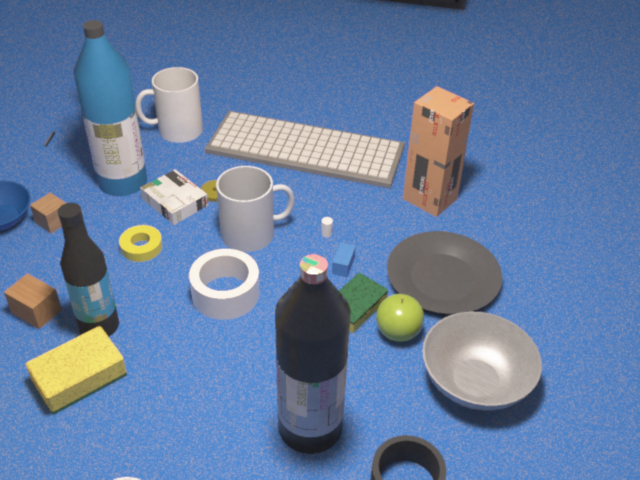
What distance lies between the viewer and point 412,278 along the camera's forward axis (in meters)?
1.291

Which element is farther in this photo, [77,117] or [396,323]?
[77,117]

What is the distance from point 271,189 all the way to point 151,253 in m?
0.223

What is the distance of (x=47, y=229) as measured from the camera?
1.353 meters

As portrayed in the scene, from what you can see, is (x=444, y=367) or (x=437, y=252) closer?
(x=444, y=367)

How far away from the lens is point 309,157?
58.95 inches

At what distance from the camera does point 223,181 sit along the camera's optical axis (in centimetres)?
131.3

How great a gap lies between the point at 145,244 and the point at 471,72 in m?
0.839

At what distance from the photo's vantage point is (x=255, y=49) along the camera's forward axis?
180.0 cm

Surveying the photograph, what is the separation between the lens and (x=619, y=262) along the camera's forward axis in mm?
1332

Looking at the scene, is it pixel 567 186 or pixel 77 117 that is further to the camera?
pixel 77 117

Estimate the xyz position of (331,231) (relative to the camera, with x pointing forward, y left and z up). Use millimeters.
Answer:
(1358, -19, 14)

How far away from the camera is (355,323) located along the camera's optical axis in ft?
3.936

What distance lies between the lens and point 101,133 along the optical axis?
1334 mm

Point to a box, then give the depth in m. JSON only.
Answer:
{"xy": [437, 150], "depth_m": 1.318}

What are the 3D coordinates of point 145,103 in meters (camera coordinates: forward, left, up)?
(1.638, 0.355, 0.278)

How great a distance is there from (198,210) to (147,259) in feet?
0.462

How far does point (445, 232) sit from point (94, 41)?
641 mm
